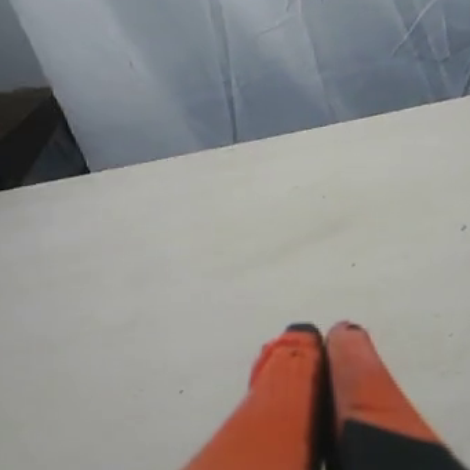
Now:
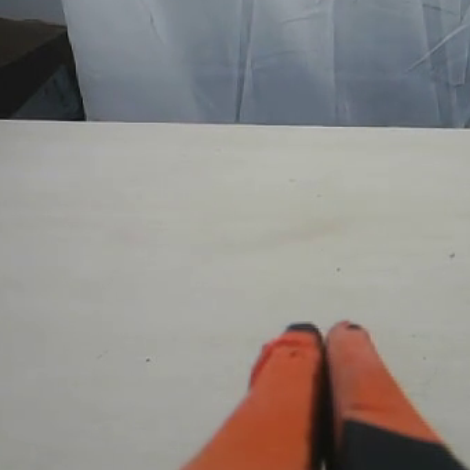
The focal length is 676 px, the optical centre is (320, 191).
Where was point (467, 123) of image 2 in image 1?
[463, 92]
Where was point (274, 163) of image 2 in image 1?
[274, 175]
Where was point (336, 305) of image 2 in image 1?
[354, 302]
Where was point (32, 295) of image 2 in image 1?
[59, 354]
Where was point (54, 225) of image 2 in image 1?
[71, 282]
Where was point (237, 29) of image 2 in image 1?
[214, 52]
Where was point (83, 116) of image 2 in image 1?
[87, 169]
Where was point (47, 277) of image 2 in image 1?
[71, 334]
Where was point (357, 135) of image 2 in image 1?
[350, 129]
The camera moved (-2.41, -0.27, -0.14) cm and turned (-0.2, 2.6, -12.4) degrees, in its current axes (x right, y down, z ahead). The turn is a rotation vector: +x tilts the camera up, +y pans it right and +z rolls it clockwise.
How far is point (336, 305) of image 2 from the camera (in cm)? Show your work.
In image 1: (354, 302)
Lens distortion: small
Corrected for the turn = (354, 302) rotated by (0.2, -2.6, 12.4) degrees = (299, 301)
Disparity in x = 299 - 336 = -37 px
Pixels from centre = 299 - 320 = -21 px
Depth = (focal length × move right - pixels from centre × move ahead) / disparity = (676 × (-2.41) - (-21) × (-0.14)) / (-37) = (-1629.16 - 2.94) / (-37) = -1632.1 / (-37) = 44.1 cm
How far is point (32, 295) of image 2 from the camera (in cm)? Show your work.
In image 1: (59, 354)
Lens distortion: small
Corrected for the turn = (59, 354) rotated by (0.2, -2.6, 12.4) degrees = (-6, 290)
Disparity in x = -6 - 32 = -38 px
Pixels from centre = -6 - 320 = -326 px
Depth = (focal length × move right - pixels from centre × move ahead) / disparity = (676 × (-2.41) - (-326) × (-0.14)) / (-38) = (-1629.16 - 45.64) / (-38) = -1674.8 / (-38) = 44.1 cm
